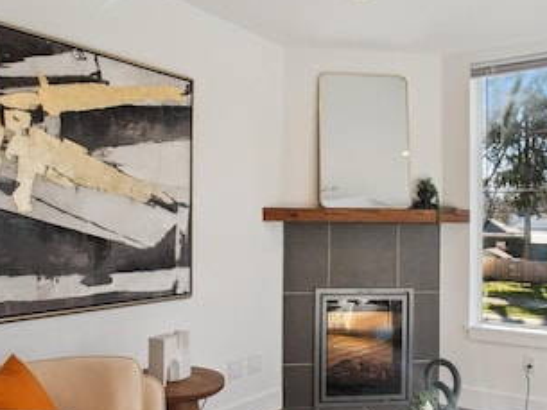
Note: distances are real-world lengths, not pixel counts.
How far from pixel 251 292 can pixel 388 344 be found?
103 centimetres

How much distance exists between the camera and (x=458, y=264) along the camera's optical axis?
12.3 ft

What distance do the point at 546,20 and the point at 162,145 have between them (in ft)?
7.57

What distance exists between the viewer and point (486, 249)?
3.79 metres

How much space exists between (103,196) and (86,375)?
93 centimetres

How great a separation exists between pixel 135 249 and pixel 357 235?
1572 millimetres

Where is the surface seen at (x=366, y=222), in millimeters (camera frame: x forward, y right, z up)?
(3695, 624, -123)

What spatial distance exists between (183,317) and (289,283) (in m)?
0.92

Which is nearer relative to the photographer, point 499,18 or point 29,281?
point 29,281

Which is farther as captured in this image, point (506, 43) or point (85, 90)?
point (506, 43)

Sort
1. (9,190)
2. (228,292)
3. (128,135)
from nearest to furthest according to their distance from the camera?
(9,190) → (128,135) → (228,292)

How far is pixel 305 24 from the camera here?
340 centimetres

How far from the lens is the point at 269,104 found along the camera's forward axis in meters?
3.72

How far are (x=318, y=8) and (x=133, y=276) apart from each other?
1754 millimetres

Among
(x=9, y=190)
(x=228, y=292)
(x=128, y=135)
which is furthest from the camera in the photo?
(x=228, y=292)

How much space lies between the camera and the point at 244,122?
3507mm

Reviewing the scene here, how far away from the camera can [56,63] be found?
2.49m

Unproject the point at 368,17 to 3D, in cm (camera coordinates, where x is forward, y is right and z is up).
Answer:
(326, 55, 108)

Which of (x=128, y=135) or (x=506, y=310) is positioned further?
(x=506, y=310)

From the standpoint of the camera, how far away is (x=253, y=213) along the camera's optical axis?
3.56 metres

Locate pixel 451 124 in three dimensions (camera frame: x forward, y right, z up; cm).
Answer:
(383, 123, 55)

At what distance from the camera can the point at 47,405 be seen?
174 centimetres

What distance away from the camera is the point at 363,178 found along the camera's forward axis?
12.3 ft
